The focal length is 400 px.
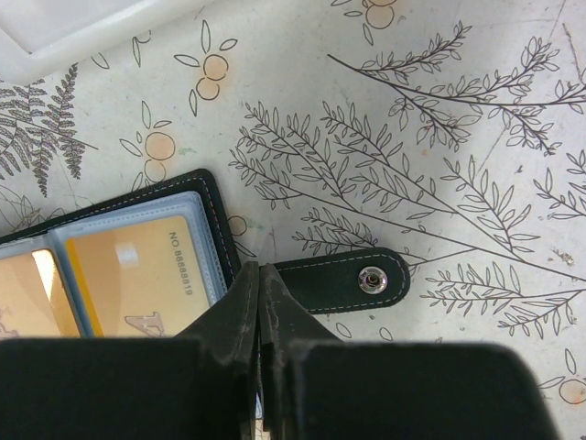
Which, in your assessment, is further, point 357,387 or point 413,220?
point 413,220

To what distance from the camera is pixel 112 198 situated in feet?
0.52

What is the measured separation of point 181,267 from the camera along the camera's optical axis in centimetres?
14.4

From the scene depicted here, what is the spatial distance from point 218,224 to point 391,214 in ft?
0.21

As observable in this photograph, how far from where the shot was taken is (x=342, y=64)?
13.5cm

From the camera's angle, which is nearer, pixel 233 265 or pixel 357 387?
pixel 357 387

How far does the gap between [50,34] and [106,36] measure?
1.7 cm

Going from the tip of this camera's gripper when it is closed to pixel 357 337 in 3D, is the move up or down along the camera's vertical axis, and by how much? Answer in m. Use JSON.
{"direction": "down", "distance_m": 0.025}

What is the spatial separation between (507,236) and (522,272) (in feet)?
0.04

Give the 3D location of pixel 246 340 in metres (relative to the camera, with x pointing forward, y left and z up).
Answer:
(0.077, 0.009, -0.024)

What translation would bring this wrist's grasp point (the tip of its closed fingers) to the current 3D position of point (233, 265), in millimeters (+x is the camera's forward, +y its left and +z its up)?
(1, 10, 3)

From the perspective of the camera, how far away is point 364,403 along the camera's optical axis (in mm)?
31

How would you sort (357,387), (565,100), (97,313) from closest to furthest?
(357,387)
(565,100)
(97,313)

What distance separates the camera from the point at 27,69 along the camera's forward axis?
11.9 cm

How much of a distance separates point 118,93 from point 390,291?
127 millimetres

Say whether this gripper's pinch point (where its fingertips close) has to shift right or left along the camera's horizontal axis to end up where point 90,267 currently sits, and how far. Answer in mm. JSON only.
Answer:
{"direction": "left", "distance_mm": 66}

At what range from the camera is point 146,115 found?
0.15m

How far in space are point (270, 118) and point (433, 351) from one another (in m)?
0.12

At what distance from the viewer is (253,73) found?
0.14m

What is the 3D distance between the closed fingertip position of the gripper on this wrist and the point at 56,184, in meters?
0.10

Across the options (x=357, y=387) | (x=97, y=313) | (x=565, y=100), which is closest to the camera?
(x=357, y=387)

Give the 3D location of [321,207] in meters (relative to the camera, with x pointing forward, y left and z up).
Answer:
(0.145, -0.010, 0.004)

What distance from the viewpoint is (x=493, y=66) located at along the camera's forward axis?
0.13 metres

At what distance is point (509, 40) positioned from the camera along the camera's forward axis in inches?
4.96

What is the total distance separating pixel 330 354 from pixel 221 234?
120mm

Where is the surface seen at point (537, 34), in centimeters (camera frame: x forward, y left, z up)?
(12.5, -7.3, 5.6)
